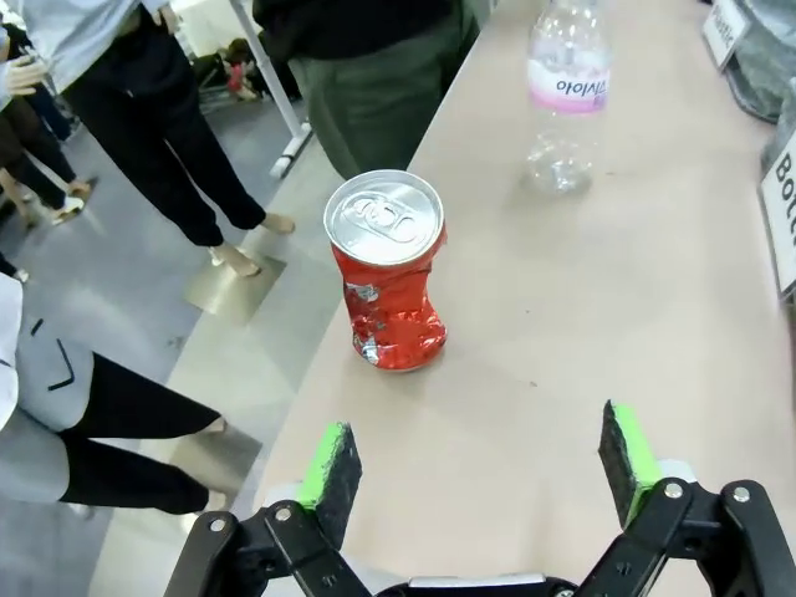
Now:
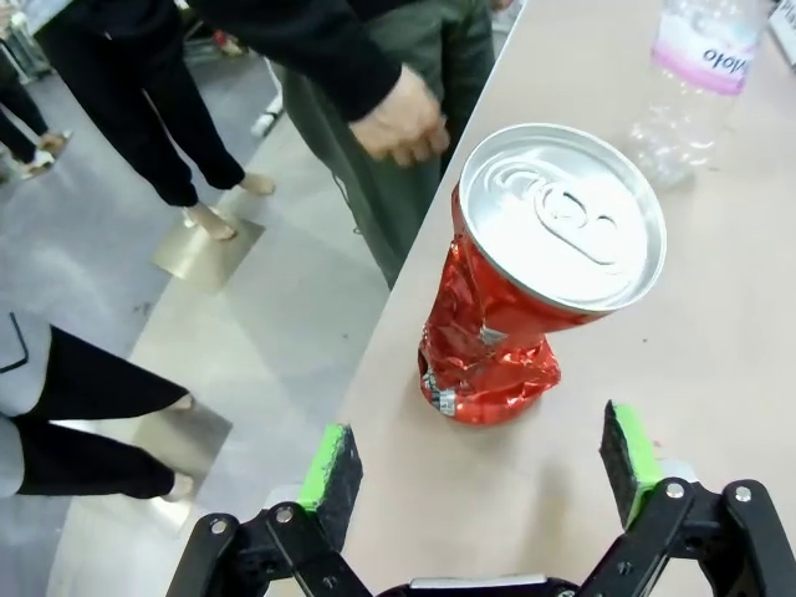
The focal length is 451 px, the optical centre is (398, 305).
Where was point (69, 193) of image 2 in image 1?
[99, 237]
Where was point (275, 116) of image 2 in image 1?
[291, 158]
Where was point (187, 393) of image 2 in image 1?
[219, 416]
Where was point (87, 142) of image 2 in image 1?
[114, 188]
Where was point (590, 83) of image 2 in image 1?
[512, 117]
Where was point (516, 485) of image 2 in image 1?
[427, 413]
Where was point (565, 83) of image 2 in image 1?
[491, 120]
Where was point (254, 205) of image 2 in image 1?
[276, 243]
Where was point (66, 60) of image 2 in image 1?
[92, 115]
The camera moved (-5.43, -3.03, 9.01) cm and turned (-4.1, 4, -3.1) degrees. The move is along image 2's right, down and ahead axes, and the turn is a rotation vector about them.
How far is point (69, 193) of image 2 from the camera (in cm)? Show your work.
Same point in image 1: (99, 237)
Lens distortion: too large to triangulate
Depth by eye ~ 183.0 cm
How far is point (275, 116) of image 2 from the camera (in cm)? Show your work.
Same point in image 1: (291, 158)
Lens distortion: too large to triangulate
Depth by eye ~ 173.2 cm
